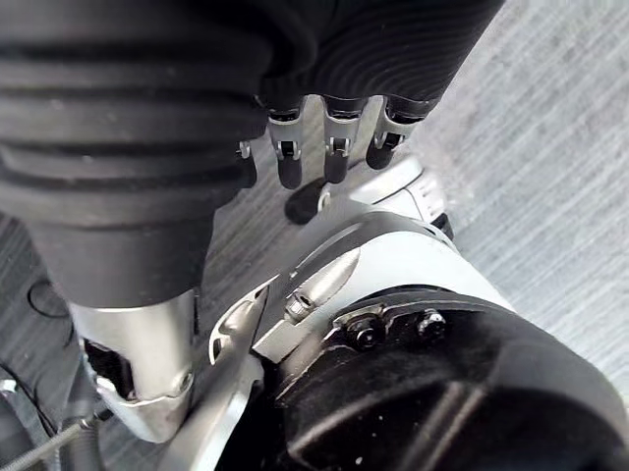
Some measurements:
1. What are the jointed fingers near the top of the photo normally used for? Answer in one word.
Grasping
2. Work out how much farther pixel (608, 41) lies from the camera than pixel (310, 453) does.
41.3 cm
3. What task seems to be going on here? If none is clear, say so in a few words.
No clear task visible
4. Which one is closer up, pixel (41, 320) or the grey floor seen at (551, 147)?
the grey floor seen at (551, 147)
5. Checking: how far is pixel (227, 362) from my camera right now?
9.2 cm
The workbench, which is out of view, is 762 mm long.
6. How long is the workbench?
The workbench is 762 mm long.
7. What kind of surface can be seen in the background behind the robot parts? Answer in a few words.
A grey, streaky floor
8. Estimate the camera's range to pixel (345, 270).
8.8 cm
